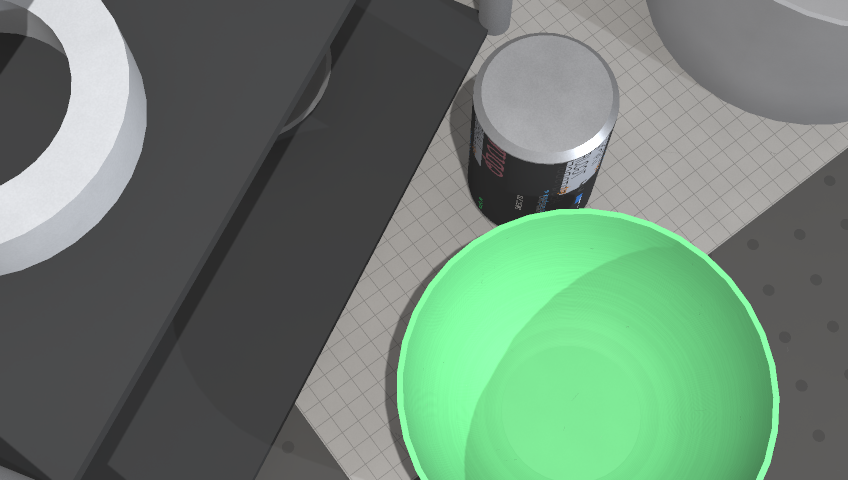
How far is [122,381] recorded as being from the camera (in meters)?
0.359

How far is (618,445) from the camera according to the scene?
1.960 ft

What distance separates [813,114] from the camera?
65.2cm

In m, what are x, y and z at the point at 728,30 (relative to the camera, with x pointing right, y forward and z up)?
(0.169, 0.611, 0.116)

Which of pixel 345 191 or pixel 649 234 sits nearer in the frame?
pixel 649 234

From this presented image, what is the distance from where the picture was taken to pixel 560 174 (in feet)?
1.830

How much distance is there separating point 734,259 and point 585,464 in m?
0.151

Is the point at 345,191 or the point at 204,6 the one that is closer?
the point at 204,6

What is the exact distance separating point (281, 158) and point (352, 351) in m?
0.125

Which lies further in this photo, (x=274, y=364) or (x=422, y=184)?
(x=422, y=184)

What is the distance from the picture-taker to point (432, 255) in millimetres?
640

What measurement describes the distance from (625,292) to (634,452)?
8.7 cm

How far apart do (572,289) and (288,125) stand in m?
0.188

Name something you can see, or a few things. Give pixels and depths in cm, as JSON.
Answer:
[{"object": "bowl", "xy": [586, 359], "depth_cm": 61.4}]

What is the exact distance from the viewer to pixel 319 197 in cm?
64.7

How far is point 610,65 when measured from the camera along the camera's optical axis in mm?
682

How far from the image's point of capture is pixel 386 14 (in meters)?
0.689

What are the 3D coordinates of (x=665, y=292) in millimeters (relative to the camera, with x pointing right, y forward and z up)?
(130, 594, -28)
